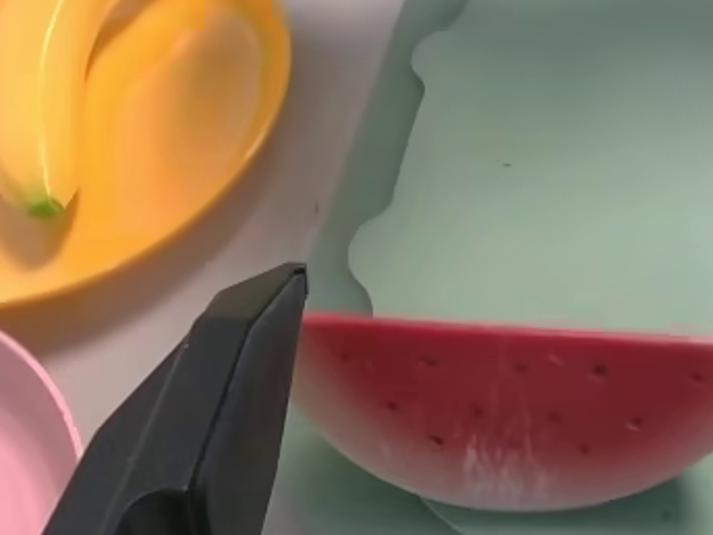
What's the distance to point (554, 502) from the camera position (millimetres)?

around 194mm

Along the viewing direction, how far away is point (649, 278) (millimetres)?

around 235mm

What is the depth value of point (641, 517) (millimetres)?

around 197mm

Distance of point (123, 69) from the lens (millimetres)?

around 341mm

